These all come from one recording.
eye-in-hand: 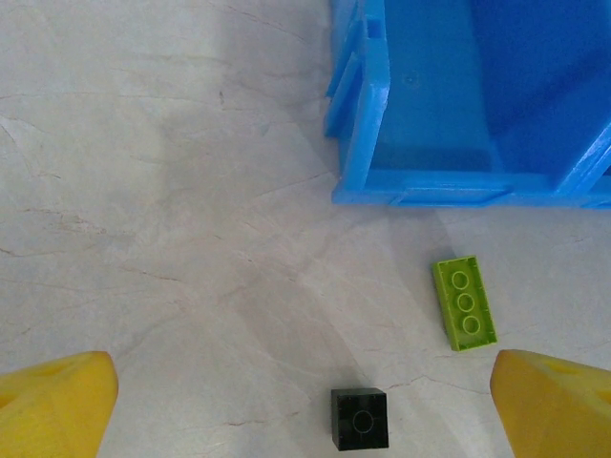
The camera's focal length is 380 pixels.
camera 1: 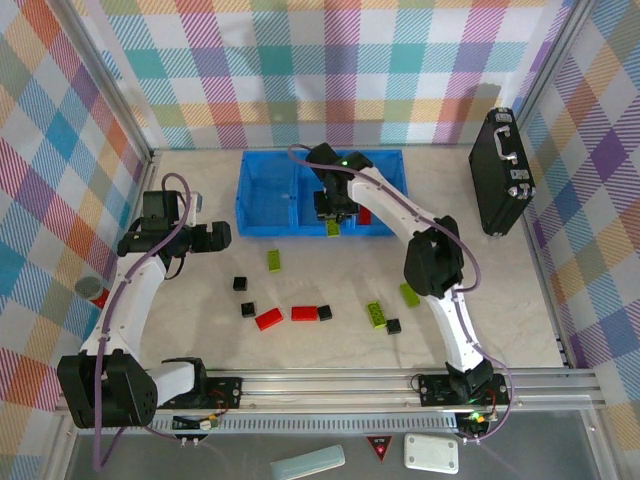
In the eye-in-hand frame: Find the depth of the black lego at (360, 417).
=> The depth is 9.1 in.
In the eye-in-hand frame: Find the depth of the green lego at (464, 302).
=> Its depth is about 10.6 in.
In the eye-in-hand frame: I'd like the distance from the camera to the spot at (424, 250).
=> 11.1 in, roughly.
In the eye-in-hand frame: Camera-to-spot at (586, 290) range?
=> That's 11.6 in.
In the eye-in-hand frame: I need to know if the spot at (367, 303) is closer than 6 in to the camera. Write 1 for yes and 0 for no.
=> 0
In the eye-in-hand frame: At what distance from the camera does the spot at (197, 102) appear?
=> The depth is 11.0 in.
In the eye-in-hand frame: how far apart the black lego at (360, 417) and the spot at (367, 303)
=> Around 2.9 in.
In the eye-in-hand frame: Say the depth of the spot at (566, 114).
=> Looks like 9.9 in.
